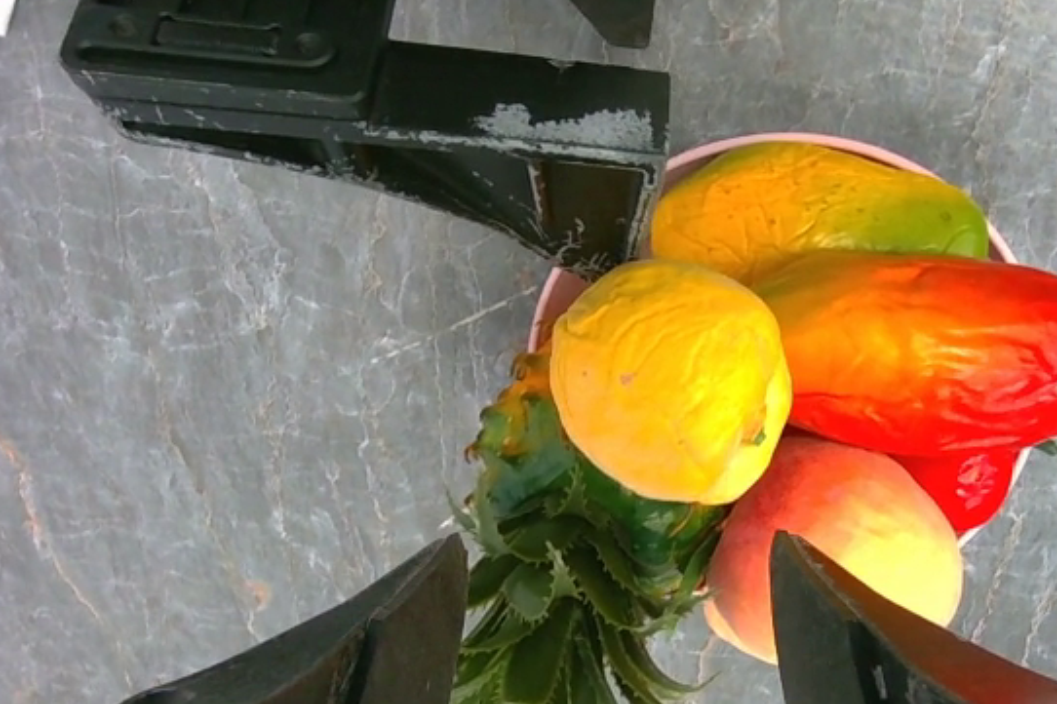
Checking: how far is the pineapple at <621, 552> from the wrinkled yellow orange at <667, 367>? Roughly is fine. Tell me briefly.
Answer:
roughly 73 mm
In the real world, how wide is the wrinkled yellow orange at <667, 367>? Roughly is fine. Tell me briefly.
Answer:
58 mm wide.
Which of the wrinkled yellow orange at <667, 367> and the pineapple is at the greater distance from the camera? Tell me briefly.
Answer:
The pineapple, I'd say.
